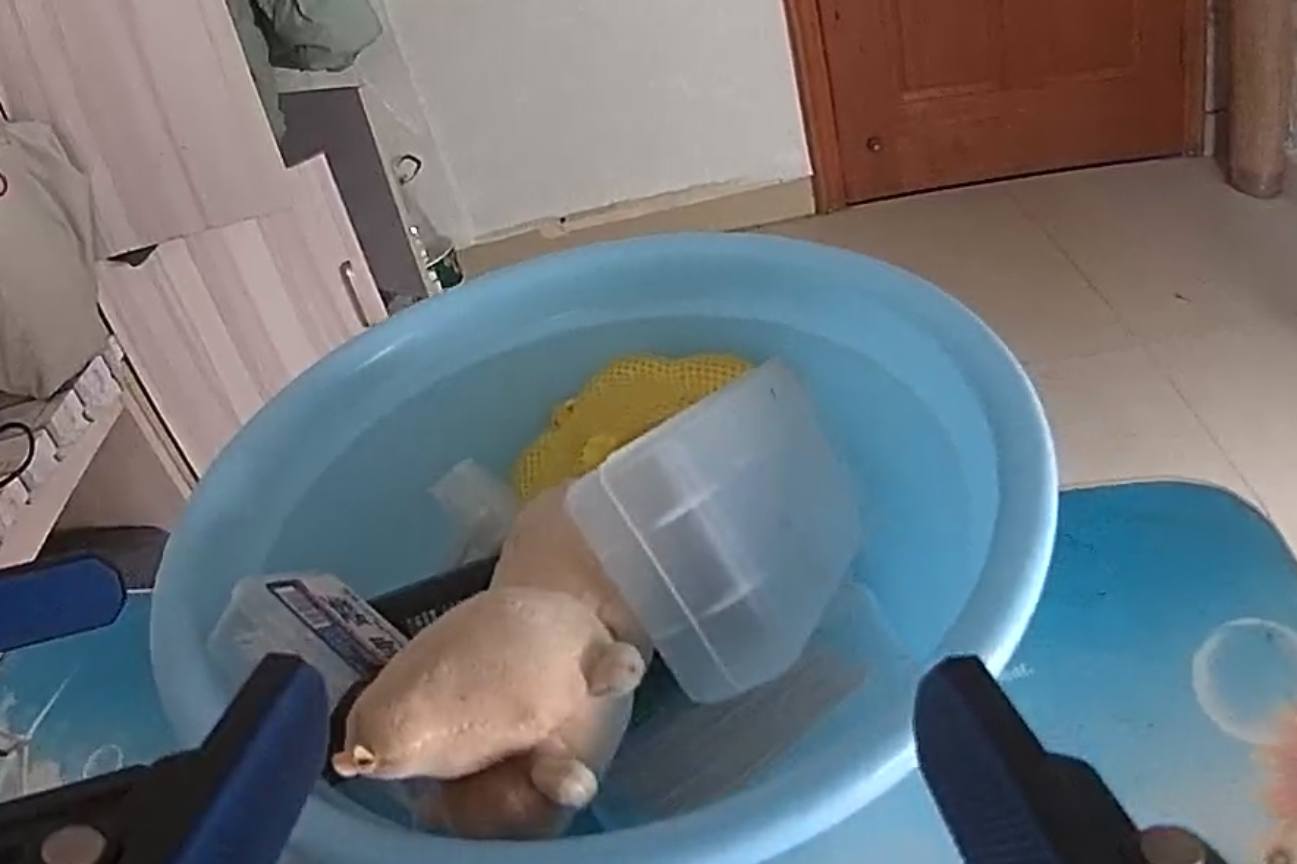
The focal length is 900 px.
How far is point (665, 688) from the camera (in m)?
0.201
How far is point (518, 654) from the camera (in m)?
0.166
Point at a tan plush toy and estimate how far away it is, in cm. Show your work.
Location: (505, 703)
Opposite edges: (437, 621), (603, 770)
Size in the image = sqrt((603 - 437)**2 + (770 - 621)**2) = 223 px
Real size ~ 4.3 cm
Depth = focal length * real size / size in the image = 900 * 4.3 / 223 = 17.4 cm
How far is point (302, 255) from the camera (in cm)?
105.2
